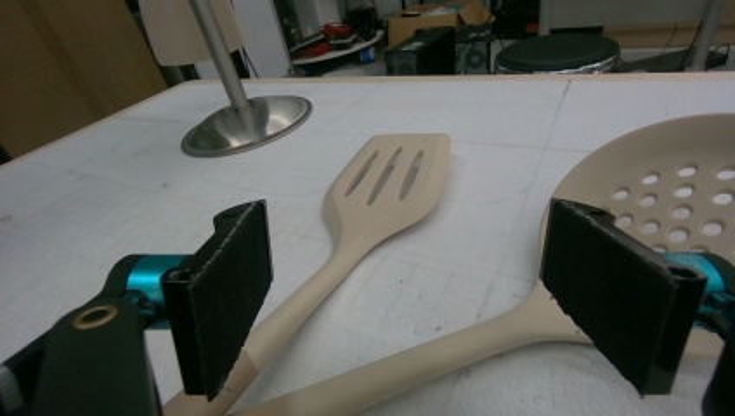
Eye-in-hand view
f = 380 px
At what distance from the camera does pixel (548, 266) appear?
Answer:
9.8 centimeters.
Based on this photo, what's the distance between the slotted spatula at (390, 184) and pixel (539, 293)?
Answer:
10.9 centimeters.
Let me check the distance from pixel (311, 37) to pixel (439, 65).
Answer:
154.8 centimeters.
Who's farther from the camera here, pixel (238, 316) or the slotted spatula at (390, 184)?
Answer:
The slotted spatula at (390, 184).
How far off is pixel (539, 293) from whoever took this picture?
Answer:
15.8 centimeters.
How far away from the viewer does pixel (311, 37) sit?
Answer:
292.1 centimeters.
What's the camera's distance to pixel (640, 179)?
Answer:
17.1 centimeters.
